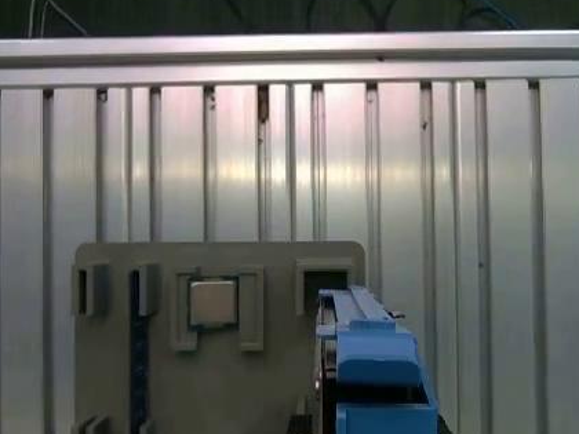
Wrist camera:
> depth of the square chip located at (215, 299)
approximately 15.2 inches
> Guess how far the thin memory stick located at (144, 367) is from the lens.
approximately 15.4 inches
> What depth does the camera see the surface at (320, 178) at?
approximately 15.9 inches
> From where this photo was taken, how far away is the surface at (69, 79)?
approximately 16.4 inches
